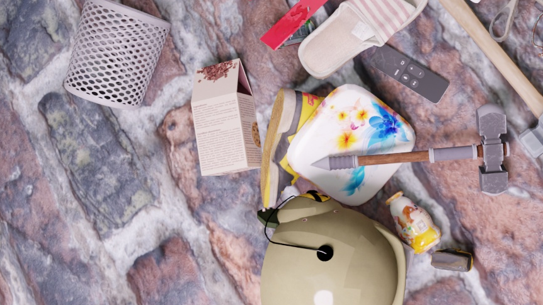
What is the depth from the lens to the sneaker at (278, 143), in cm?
103.5
